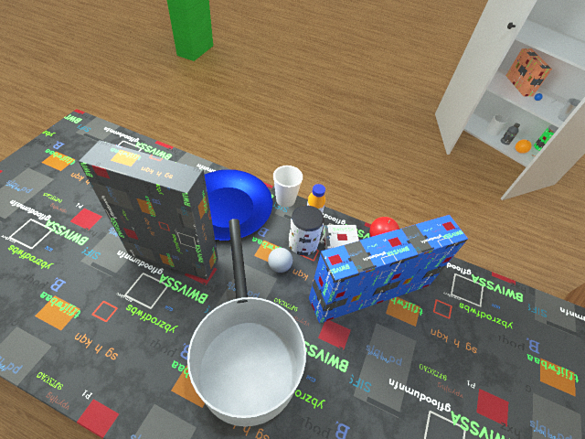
the pot located at column 246, row 353 depth (from camera): 0.717m
the box located at column 339, row 235 depth (from camera): 0.882m
the ball located at column 280, row 260 depth (from camera): 0.797m
the point at column 202, row 99 depth (from camera): 2.288m
